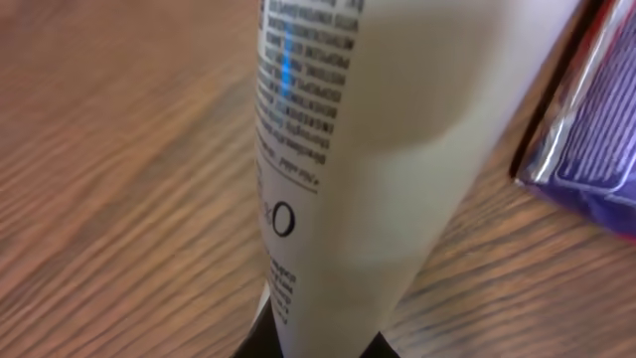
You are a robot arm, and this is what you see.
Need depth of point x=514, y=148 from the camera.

147 mm

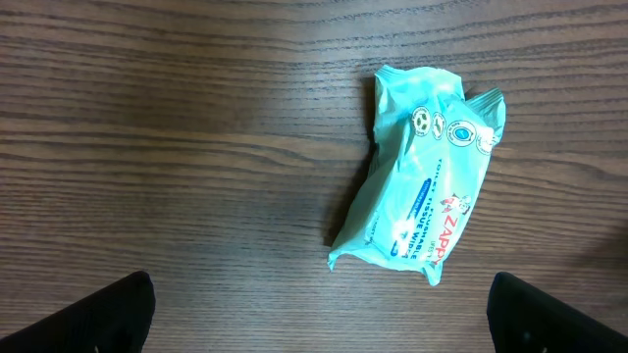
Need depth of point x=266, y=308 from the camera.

220 mm

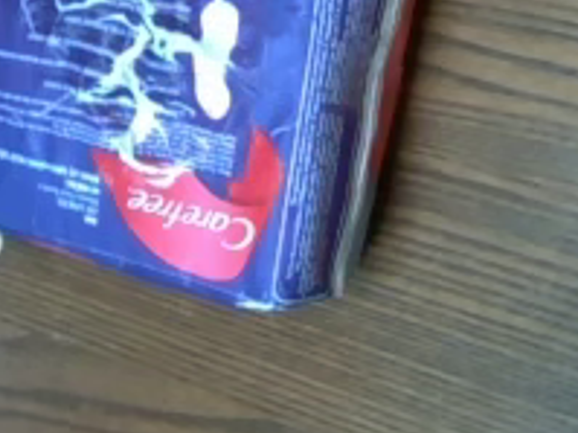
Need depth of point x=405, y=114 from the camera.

280 mm

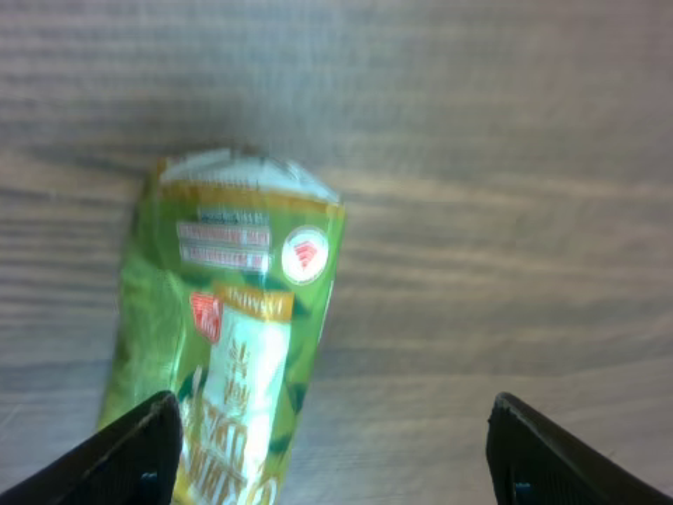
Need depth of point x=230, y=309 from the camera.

125 mm

